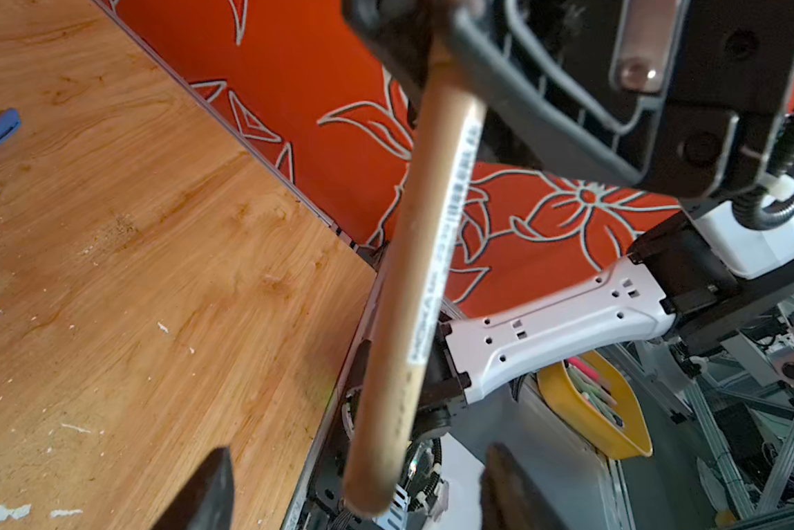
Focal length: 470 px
Query: What horizontal-and-vertical displacement aligns the gripper with the tan pen?
Options: right by 1 centimetre, up by 3 centimetres | right by 1 centimetre, down by 3 centimetres
Result: right by 1 centimetre, up by 3 centimetres
